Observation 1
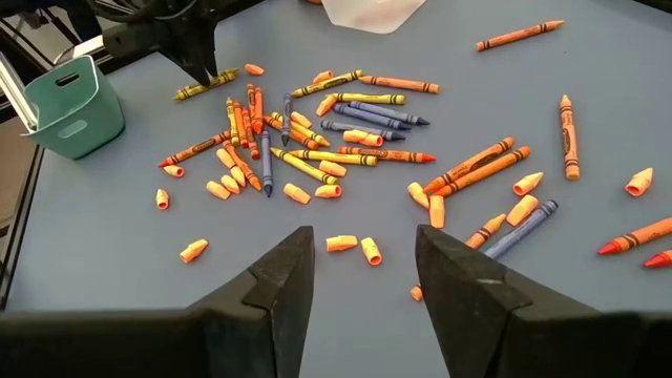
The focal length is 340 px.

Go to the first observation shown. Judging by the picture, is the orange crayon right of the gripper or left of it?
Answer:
right
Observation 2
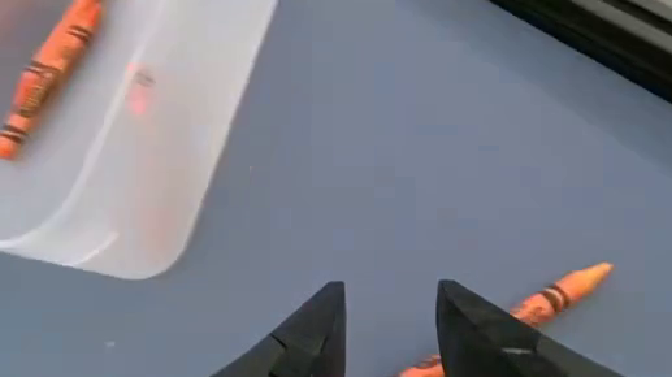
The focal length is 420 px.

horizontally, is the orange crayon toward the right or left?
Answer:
left
